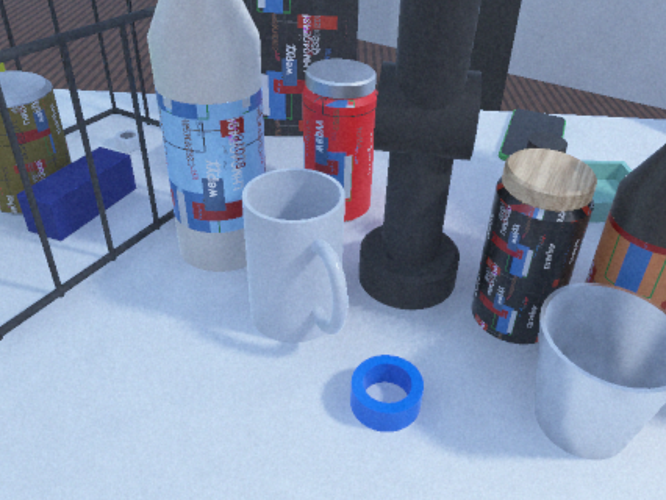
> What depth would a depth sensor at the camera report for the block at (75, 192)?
532 millimeters
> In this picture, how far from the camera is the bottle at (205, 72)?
400 millimeters
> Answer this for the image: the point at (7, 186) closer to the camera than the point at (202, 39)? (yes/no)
no
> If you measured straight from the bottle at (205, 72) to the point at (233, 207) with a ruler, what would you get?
111 millimeters
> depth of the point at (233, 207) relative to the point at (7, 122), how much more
81 millimeters
